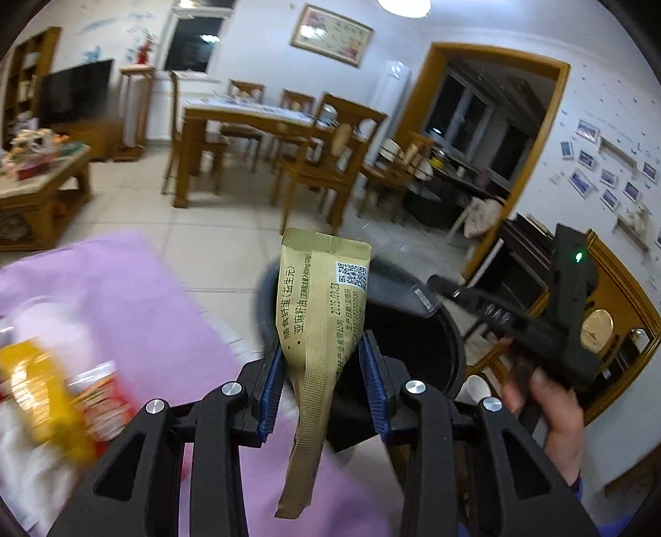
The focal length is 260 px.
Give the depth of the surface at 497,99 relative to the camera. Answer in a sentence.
The camera is separated from the surface at 497,99 by 3.19 m.
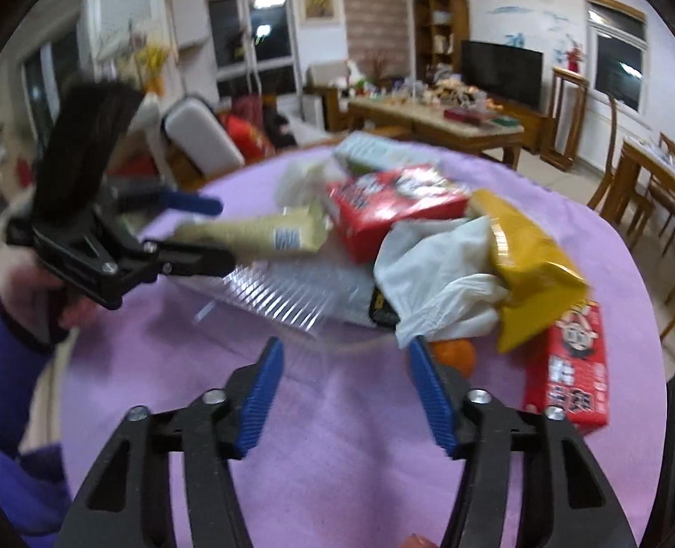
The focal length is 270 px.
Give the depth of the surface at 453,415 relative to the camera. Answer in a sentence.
The camera is separated from the surface at 453,415 by 0.07 m.
